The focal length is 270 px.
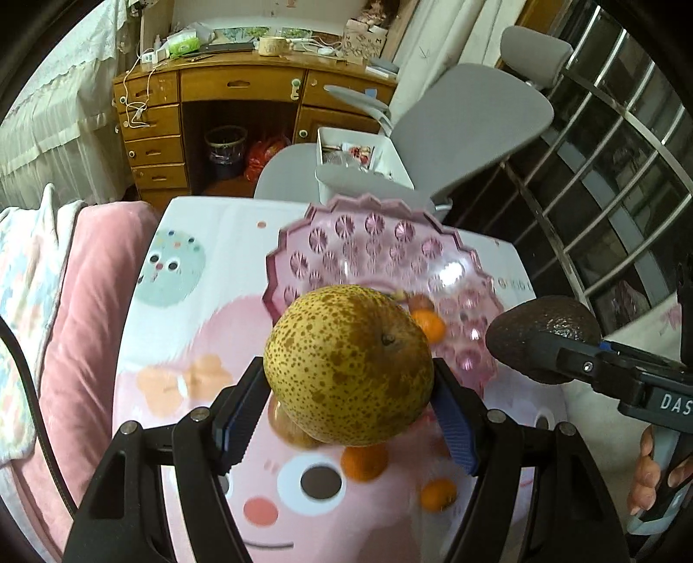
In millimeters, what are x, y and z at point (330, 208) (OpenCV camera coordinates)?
(-18, -101, 303)

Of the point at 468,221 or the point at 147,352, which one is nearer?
the point at 147,352

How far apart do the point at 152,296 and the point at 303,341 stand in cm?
27.8

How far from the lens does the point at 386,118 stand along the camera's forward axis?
77.4cm

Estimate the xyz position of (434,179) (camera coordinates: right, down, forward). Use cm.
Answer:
(20.7, -26.7, 55.6)

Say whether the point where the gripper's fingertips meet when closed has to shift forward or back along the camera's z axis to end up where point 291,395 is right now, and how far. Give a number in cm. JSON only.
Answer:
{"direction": "back", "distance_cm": 4.2}

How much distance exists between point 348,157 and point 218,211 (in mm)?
509

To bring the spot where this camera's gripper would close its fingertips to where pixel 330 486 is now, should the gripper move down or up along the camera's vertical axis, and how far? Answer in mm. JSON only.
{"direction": "down", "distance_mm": 158}

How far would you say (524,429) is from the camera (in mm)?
65

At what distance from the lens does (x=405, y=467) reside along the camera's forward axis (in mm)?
241

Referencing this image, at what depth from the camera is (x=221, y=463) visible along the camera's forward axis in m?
0.062

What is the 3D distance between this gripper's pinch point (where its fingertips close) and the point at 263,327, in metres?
0.177

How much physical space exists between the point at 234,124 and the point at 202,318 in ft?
4.620

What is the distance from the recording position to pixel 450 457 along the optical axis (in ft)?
0.835

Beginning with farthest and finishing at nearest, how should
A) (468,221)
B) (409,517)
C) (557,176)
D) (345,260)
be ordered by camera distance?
(468,221), (557,176), (345,260), (409,517)

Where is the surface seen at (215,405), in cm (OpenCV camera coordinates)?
(-4.5, 3.9, 7.9)

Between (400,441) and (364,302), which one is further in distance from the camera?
(400,441)

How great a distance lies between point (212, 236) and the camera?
32.2cm

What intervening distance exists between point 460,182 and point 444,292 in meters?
0.302

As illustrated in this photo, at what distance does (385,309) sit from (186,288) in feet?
0.894

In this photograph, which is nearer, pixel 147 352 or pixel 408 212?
pixel 147 352

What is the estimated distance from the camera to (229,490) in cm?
18.8

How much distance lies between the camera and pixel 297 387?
0.283 feet

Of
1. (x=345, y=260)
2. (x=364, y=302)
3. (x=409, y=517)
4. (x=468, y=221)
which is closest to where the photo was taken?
(x=364, y=302)

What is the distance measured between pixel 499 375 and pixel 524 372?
0.768 ft

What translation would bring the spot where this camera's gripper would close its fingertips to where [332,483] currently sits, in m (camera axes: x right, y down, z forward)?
(-0.012, 0.154, 0.088)

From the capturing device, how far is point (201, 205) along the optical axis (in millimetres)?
343
